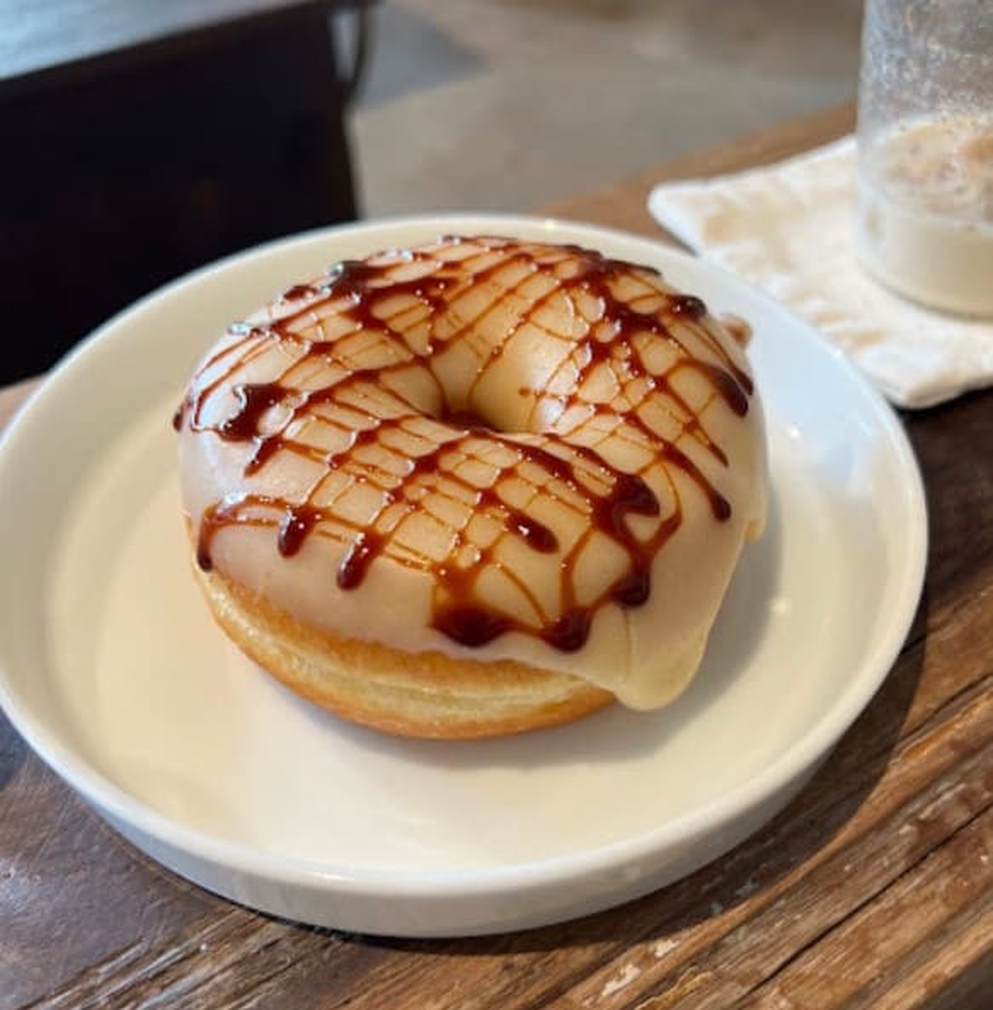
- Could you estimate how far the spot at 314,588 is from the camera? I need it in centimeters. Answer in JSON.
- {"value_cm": 30.0}
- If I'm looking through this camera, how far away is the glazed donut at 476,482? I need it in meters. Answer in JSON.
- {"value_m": 0.303}
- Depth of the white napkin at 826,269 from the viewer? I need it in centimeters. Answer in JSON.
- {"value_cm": 42.5}
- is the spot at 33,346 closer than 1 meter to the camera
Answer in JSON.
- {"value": true}
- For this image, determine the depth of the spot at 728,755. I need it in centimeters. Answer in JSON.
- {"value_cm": 31.4}
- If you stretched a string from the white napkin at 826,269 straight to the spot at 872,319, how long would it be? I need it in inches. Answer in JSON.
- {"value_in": 0.8}
